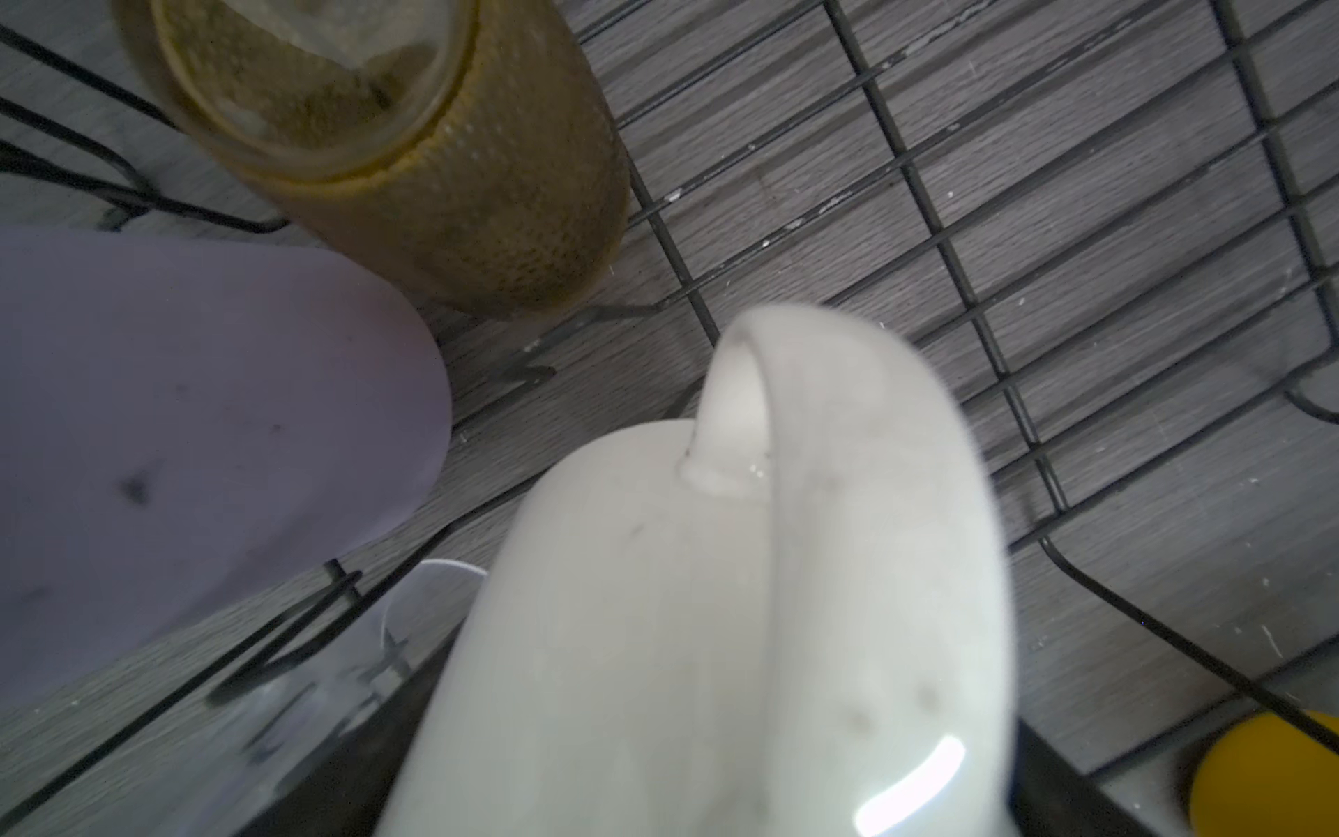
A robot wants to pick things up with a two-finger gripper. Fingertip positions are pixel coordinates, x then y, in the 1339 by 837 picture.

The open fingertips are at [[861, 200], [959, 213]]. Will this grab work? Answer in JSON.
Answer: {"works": true}

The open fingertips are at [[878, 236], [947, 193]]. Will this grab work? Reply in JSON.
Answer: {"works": true}

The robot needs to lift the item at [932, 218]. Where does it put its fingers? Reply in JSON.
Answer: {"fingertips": [[878, 232], [944, 188]]}

